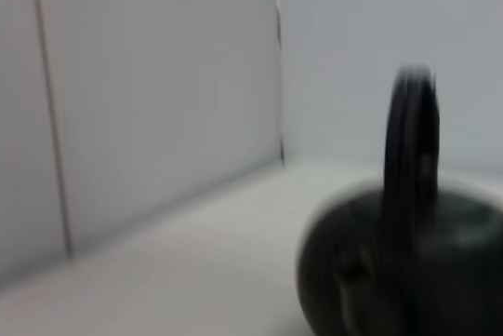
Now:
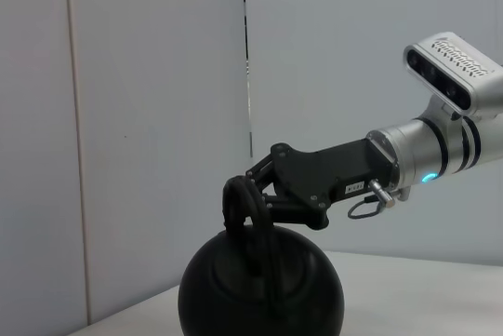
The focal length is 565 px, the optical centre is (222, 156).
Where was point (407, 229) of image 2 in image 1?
[475, 138]
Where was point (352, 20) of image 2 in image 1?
out of view
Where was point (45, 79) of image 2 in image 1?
out of view
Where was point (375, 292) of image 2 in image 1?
hidden
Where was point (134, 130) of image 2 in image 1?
[123, 3]
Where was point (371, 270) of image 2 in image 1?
hidden
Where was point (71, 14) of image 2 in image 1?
out of view
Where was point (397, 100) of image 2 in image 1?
out of view
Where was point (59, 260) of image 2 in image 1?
[20, 173]
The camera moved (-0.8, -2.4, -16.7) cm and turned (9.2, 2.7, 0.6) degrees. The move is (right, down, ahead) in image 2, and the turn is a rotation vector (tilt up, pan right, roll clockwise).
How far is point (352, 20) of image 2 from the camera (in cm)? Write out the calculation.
Same point in image 1: out of view, so can't triangulate
Estimated depth ≈ 87.5 cm
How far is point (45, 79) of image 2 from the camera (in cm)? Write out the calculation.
Same point in image 1: out of view, so can't triangulate
Estimated depth ≈ 59.3 cm
